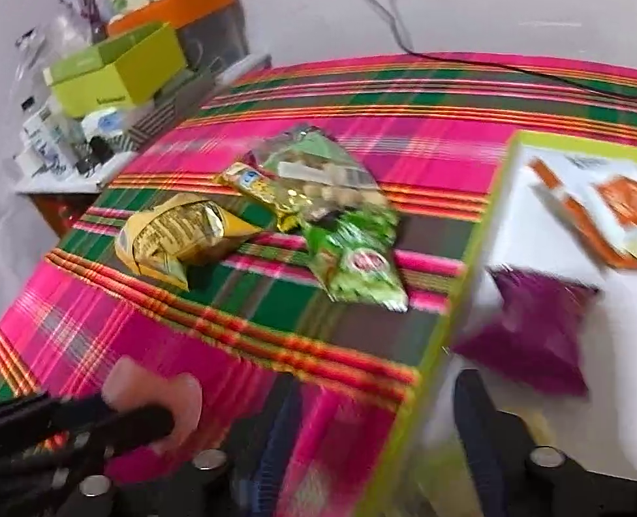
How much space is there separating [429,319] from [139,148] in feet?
1.912

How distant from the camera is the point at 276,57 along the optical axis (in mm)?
835

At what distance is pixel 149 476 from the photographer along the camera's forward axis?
19.0 centimetres

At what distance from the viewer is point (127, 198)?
0.453 m

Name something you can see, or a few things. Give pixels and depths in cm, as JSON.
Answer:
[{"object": "orange packet", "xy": [632, 212], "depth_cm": 14.8}, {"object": "purple packet", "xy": [534, 343], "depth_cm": 14.4}]

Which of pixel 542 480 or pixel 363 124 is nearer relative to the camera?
pixel 542 480

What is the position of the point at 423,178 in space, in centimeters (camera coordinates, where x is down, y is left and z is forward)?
(-6.1, -7.9, 29.4)

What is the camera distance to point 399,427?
139mm

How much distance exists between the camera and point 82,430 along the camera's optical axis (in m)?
0.145

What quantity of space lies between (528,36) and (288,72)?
0.410 metres

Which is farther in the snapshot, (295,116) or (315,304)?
(295,116)

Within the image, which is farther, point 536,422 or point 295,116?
point 295,116

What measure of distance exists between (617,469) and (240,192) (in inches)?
13.19

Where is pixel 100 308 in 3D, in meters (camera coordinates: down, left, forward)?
(0.040, 0.192, 0.313)

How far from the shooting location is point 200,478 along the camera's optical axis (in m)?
0.071

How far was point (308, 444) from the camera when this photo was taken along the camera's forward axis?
178mm

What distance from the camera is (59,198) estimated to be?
1000mm

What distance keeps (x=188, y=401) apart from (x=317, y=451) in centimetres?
6.9
